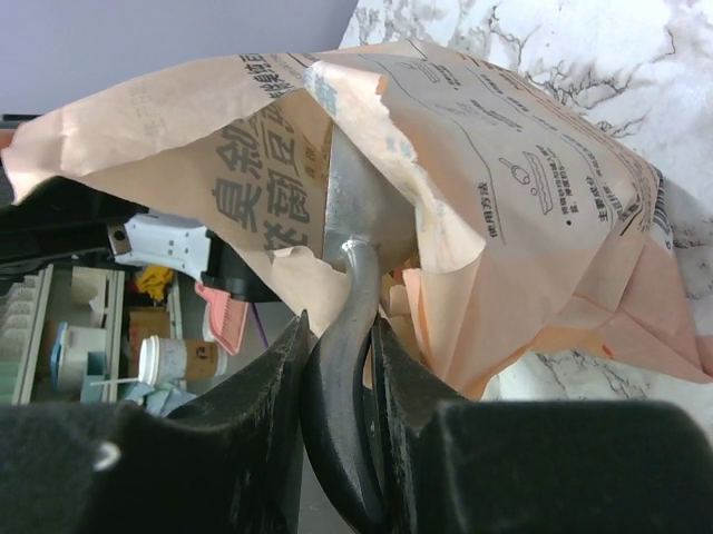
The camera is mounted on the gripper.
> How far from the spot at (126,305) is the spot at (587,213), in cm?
266.3 centimetres.
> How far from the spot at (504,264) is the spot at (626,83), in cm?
18.9 centimetres.
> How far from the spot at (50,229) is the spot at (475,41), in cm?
33.7 centimetres.
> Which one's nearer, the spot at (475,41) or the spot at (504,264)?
The spot at (504,264).
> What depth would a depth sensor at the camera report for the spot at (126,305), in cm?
242.8 centimetres.
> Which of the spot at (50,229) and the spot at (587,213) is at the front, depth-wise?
The spot at (587,213).
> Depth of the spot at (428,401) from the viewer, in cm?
7.9 centimetres.
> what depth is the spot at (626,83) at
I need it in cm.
25.3 centimetres.
